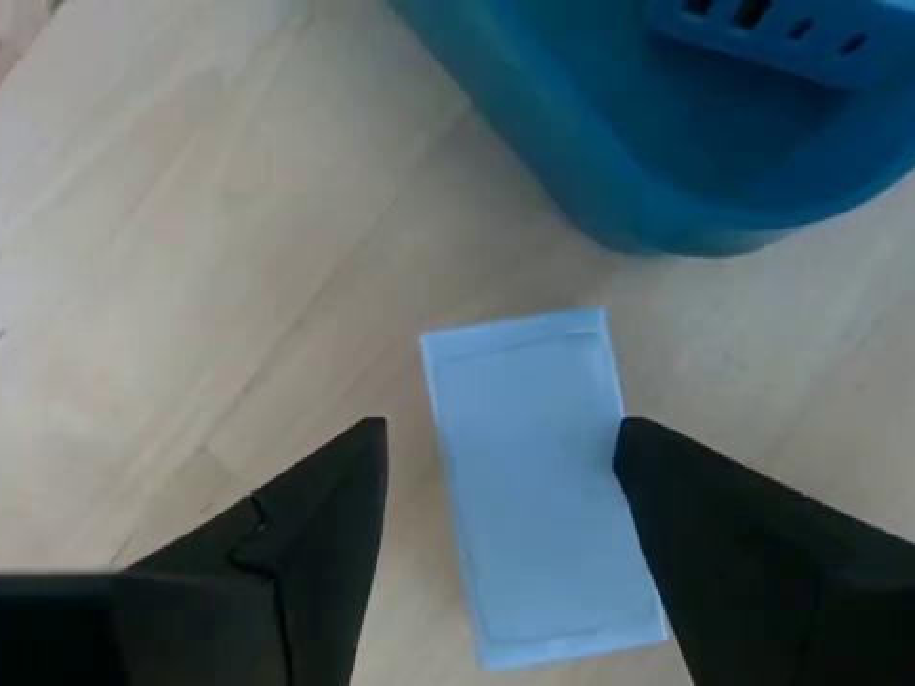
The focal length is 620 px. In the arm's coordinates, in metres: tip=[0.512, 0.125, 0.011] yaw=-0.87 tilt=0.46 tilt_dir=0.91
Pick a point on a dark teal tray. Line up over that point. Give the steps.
Dark teal tray: pixel (746, 132)
Where the gripper would land: (516, 442)
Error right in the picture ~ 0.047 m
Error up in the picture ~ 0.062 m
Picture right, in the arm's axes = (cos(yaw), sin(yaw)) = (cos(-0.87), sin(-0.87)) = (0.645, -0.764)
Picture up, in the arm's axes = (-sin(yaw), cos(yaw)) = (0.764, 0.645)
Move = error right * picture right + error up * picture up = 0.047 * (0.645, -0.764) + 0.062 * (0.764, 0.645) = (0.078, 0.004) m
Target = tip + move = (0.512, 0.125) + (0.078, 0.004) = (0.590, 0.129) m
Distance to move = sqrt(0.078**2 + 0.004**2) = 0.078 m
Lined up already (within 0.02 m)? 0.078 >= 0.02, so no
